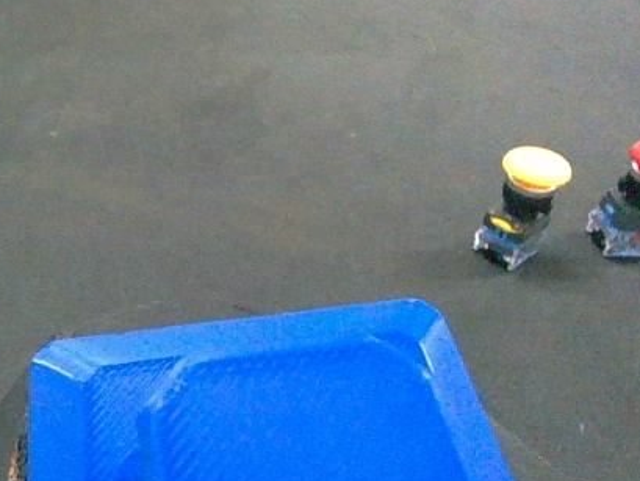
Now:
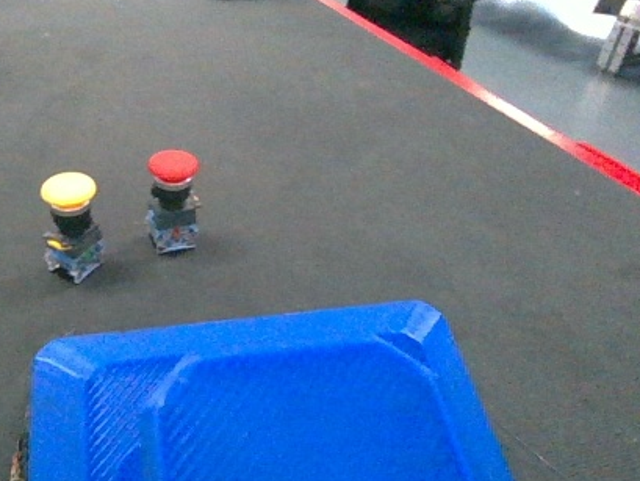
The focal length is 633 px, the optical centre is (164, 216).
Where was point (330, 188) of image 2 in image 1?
out of view
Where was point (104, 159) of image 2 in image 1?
[507, 135]
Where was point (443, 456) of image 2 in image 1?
on the gripper
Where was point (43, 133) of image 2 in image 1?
[425, 95]
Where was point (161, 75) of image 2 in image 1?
[552, 46]
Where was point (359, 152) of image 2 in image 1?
out of view
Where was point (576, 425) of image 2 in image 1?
out of view
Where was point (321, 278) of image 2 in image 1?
out of view
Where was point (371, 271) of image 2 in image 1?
out of view
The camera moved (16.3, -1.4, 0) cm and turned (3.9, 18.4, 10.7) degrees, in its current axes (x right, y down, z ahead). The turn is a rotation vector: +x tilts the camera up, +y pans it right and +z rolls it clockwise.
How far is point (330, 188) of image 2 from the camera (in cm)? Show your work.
Same point in image 1: out of view, so can't triangulate
Estimated depth ≈ 60.2 cm
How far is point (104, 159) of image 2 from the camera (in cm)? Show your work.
Same point in image 1: (507, 135)
Lens distortion: small
With the camera's turn undone = (507, 135) rotated by (-3.9, -18.4, -10.7) degrees = (261, 147)
Disparity in x = 261 − 104 = 157 px
Pixels from centre = 261 − 164 = 97 px
Depth = (focal length × move right − pixels from centre × move ahead) ÷ disparity = (633 × 16.3 − 97 × 0) ÷ 157 = (10317.9 − 0) ÷ 157 = 10317.9 ÷ 157 = 65.7 cm
